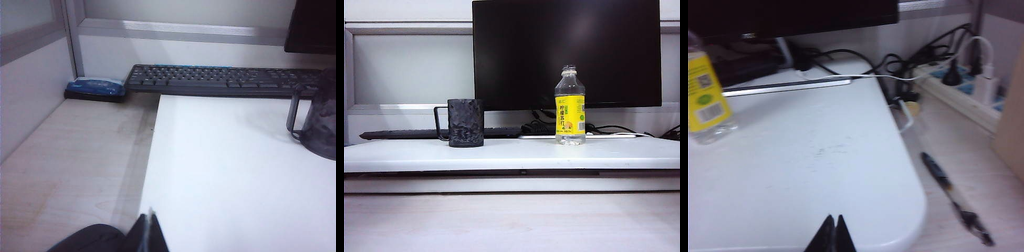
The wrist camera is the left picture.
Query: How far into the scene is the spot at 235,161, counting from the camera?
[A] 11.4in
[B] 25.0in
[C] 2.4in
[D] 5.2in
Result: A
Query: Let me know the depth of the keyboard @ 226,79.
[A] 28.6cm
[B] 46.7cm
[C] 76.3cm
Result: B
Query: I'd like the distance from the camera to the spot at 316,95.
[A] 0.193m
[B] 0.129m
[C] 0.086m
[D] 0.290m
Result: D
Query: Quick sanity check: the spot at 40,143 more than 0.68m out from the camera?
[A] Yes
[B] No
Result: B
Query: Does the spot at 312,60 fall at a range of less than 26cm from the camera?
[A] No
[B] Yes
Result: A
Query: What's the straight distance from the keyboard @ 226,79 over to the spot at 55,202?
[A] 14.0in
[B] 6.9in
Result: A
